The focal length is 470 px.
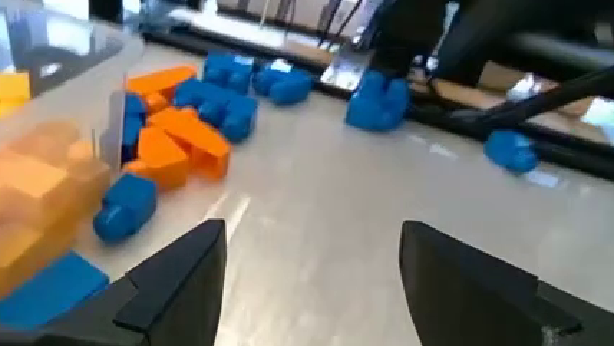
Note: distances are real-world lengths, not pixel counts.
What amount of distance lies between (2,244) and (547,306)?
32.8 cm

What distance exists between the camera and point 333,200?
0.48 metres

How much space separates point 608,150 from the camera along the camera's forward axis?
2.127 ft

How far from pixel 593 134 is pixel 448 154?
241 mm

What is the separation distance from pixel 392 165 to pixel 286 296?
0.24 m

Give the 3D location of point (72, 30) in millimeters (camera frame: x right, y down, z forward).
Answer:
(-186, -112, 346)

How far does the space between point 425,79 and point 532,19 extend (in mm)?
519

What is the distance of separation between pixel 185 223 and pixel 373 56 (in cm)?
35.6

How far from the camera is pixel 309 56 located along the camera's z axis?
0.72 metres

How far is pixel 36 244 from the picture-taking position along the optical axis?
0.31m

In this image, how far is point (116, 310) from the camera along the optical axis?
0.207ft

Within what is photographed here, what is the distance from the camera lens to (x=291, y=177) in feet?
1.61

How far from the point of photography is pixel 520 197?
55.3 centimetres

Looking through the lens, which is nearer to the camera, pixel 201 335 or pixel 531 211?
pixel 201 335

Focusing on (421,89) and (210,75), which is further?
(421,89)

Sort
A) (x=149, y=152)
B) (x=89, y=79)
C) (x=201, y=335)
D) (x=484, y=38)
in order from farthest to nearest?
(x=149, y=152) > (x=89, y=79) > (x=484, y=38) > (x=201, y=335)

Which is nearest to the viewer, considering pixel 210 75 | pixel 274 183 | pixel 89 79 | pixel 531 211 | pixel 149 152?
pixel 89 79

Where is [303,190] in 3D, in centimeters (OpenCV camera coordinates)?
(-0.5, 1.7, 47.8)

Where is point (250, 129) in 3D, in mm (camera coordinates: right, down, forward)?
(-67, -50, 534)

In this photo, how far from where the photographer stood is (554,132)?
658mm

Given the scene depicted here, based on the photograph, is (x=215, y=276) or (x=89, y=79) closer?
(x=215, y=276)

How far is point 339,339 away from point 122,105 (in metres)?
0.24

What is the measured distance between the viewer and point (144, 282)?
0.07m
